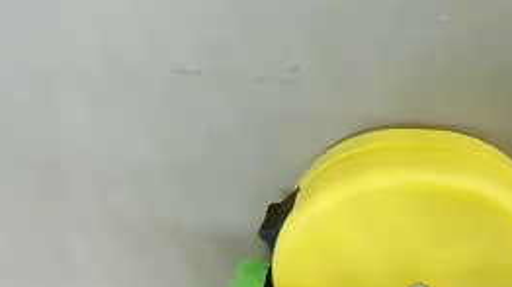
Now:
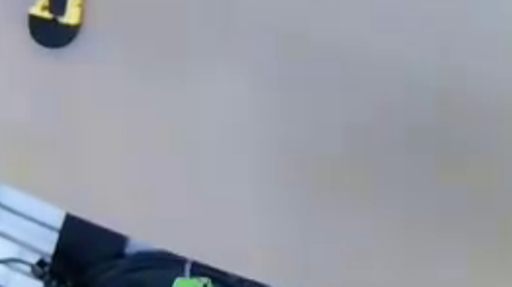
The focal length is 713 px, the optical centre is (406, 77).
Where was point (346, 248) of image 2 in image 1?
out of view
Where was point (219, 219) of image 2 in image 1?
out of view
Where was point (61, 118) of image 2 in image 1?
out of view
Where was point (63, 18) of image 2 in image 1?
out of view
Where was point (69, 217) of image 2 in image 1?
out of view
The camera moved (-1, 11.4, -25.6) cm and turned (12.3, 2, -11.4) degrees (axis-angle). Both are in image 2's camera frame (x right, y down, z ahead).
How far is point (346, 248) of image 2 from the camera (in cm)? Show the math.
Same point in image 1: out of view, so can't triangulate
Estimated depth ≈ 42.2 cm
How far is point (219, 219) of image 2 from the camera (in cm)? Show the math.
Same point in image 1: out of view, so can't triangulate
Estimated depth ≈ 42.5 cm
